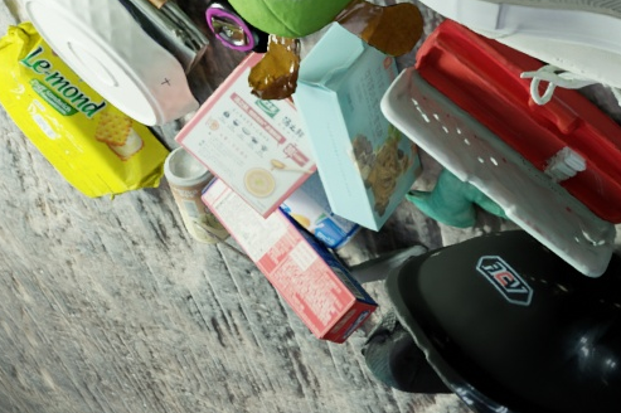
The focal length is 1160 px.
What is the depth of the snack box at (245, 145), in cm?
103.7
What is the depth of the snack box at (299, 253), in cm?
113.7
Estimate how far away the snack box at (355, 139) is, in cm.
94.6
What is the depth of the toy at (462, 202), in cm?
97.9
